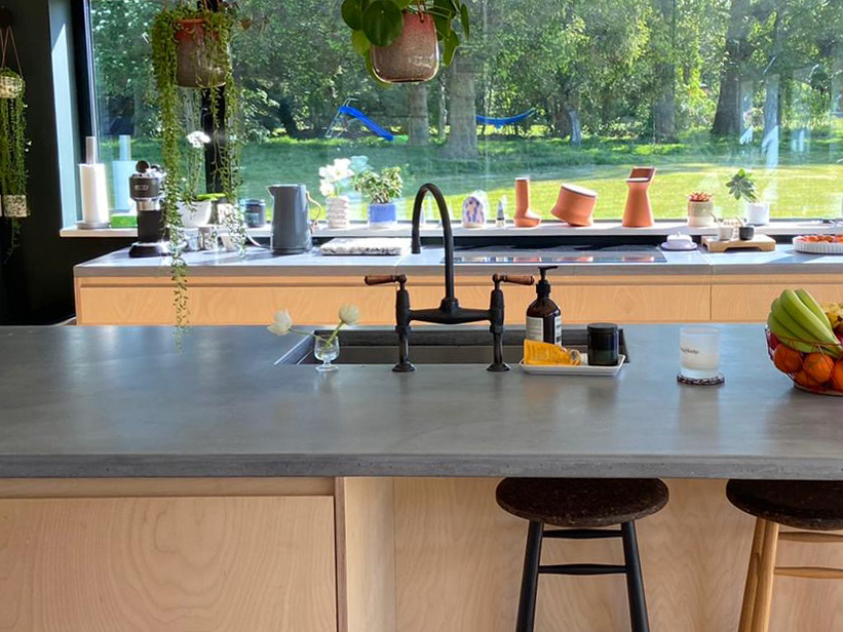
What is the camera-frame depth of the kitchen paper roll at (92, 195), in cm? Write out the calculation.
Opposite edges: (93, 162), (94, 229)
True size across the line of sight ~ 27.9 cm
Size in the image = sqrt((94 - 93)**2 + (229 - 162)**2) = 67 px
Focal length ~ 1170 px
Depth = focal length * true size / size in the image = 1170 * 27.9 / 67 = 487.2 cm
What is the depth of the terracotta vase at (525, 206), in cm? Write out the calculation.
Opposite edges: (526, 176), (526, 227)
True size across the line of sight ~ 22.1 cm
Size in the image = 227 - 176 = 51 px
Depth = focal length * true size / size in the image = 1170 * 22.1 / 51 = 507.0 cm
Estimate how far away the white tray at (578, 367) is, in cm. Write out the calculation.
Opposite edges: (519, 364), (626, 366)
True size across the line of sight ~ 22.8 cm
Size in the image = sqrt((626 - 519)**2 + (366 - 364)**2) = 107 px
Depth = focal length * true size / size in the image = 1170 * 22.8 / 107 = 249.3 cm
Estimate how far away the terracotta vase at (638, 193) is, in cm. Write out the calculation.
Opposite edges: (639, 166), (637, 228)
True size across the line of sight ~ 26.2 cm
Size in the image = sqrt((639 - 637)**2 + (228 - 166)**2) = 62 px
Depth = focal length * true size / size in the image = 1170 * 26.2 / 62 = 494.4 cm
